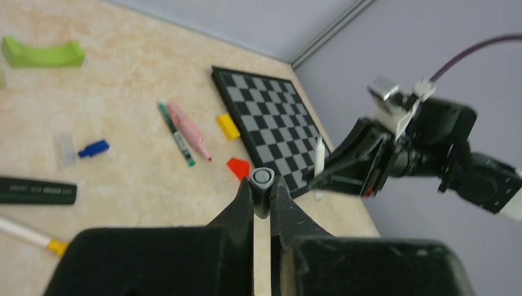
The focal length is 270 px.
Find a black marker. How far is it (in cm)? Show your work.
Position in the image: (37, 190)
Edge pixels: (37, 204), (38, 180)
Apparent span = sqrt((38 - 37)^2 + (204 - 180)^2) = 24 px
Actual span: about 2.3 cm
Depth = focal length * actual span / apparent span = 270 * 2.3 / 24 = 25.9 cm
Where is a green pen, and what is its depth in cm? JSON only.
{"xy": [176, 134], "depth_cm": 41.7}
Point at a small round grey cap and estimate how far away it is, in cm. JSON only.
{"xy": [263, 179], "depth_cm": 13.1}
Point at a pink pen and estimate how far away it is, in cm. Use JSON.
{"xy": [192, 131], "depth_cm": 42.4}
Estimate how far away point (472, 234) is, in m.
0.68
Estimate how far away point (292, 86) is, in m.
0.79
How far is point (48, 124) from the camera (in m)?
0.30
